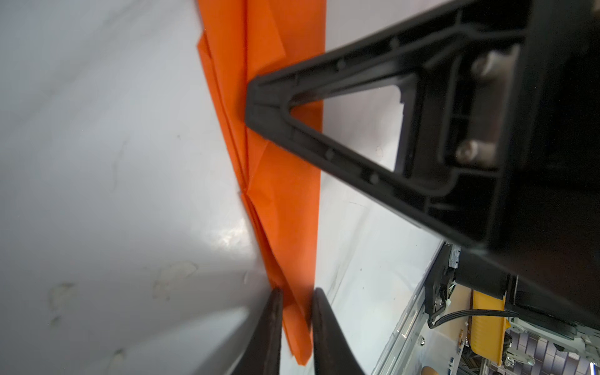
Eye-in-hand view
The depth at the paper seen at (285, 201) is 92 mm.
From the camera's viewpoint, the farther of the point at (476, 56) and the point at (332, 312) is the point at (332, 312).
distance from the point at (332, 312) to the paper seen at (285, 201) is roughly 44 mm
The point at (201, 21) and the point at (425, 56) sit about 68 mm from each other.
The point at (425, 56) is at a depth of 62 mm.
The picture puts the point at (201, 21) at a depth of 63 mm.
